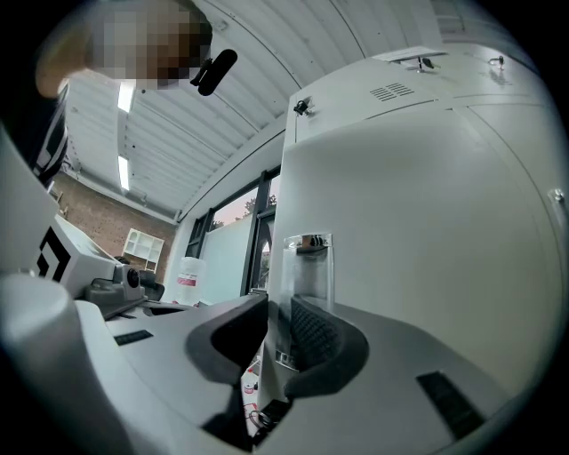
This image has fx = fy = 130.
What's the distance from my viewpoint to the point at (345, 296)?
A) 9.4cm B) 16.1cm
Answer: A)
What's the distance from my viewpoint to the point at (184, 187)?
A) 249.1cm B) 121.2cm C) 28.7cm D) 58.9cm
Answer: A)
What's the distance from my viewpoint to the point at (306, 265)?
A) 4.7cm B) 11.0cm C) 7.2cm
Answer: B)
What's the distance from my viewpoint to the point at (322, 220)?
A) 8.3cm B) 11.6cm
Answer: B)
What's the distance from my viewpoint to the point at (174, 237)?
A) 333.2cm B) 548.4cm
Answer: A)
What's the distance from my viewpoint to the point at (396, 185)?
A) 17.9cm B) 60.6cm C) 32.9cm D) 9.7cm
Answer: D)
